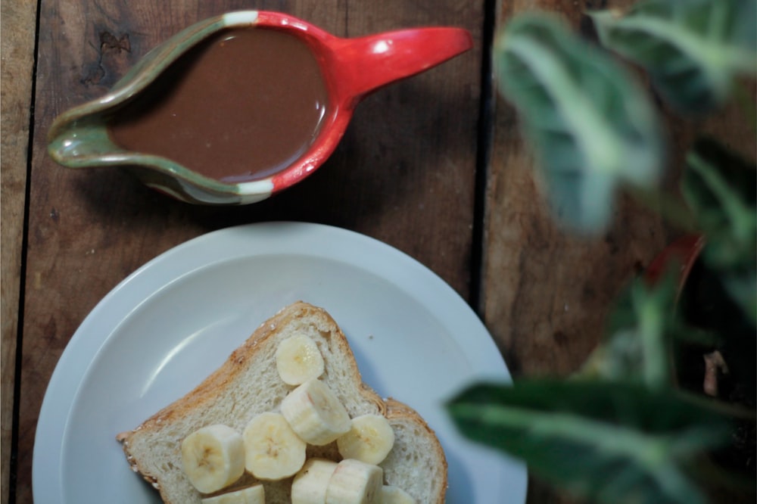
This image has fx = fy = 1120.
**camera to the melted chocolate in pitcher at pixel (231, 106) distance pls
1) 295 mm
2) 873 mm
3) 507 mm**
3) 507 mm

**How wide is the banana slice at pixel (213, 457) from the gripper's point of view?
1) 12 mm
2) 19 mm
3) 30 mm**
3) 30 mm

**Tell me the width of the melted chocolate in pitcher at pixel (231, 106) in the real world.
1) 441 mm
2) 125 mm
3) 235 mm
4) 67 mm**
4) 67 mm

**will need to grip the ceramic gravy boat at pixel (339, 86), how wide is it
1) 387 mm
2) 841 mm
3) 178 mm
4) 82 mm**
4) 82 mm

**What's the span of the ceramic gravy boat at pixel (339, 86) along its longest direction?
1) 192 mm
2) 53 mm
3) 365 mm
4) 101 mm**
1) 192 mm

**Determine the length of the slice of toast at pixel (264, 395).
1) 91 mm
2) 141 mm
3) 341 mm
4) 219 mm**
2) 141 mm

